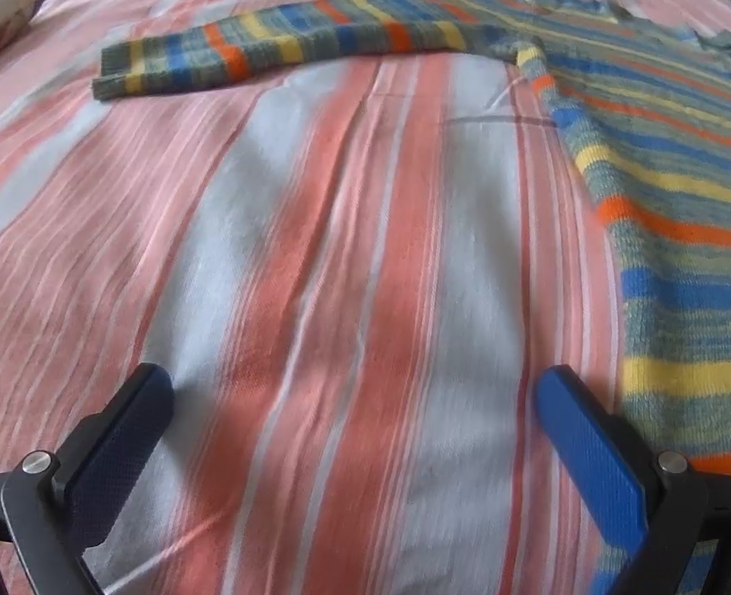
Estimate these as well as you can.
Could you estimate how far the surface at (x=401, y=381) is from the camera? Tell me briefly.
Maybe 0.105 metres.
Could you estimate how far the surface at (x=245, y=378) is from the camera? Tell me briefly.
Maybe 0.105 metres.
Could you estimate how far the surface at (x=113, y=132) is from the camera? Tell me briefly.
Maybe 0.170 metres.
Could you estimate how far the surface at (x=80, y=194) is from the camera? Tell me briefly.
Maybe 0.144 metres.
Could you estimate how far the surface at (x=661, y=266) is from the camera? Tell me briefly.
Maybe 0.115 metres.
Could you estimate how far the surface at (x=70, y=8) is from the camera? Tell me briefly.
Maybe 0.351 metres.
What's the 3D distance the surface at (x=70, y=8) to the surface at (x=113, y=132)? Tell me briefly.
The distance is about 0.412 metres.
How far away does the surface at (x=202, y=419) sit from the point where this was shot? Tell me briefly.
0.098 metres.
